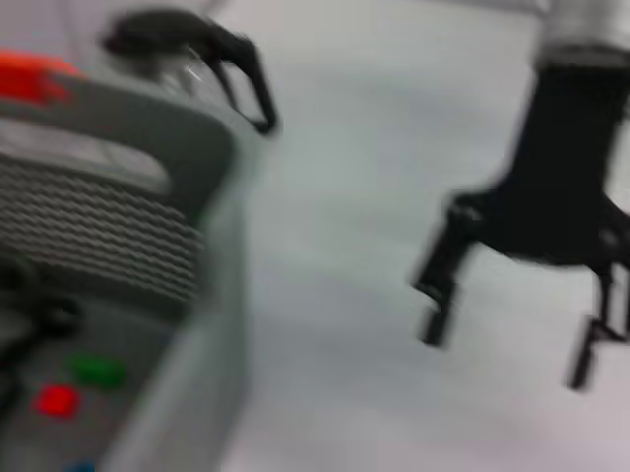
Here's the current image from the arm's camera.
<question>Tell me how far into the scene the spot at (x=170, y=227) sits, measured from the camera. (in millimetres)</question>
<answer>352 millimetres</answer>
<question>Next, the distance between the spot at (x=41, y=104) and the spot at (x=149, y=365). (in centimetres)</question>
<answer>18.1 centimetres</answer>
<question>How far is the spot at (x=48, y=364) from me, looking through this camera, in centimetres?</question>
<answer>40.5 centimetres</answer>
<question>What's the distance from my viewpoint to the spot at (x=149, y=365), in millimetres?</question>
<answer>404 millimetres</answer>
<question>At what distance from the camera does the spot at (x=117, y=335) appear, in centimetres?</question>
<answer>41.9 centimetres</answer>
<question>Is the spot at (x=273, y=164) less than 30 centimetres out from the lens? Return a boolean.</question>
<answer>false</answer>
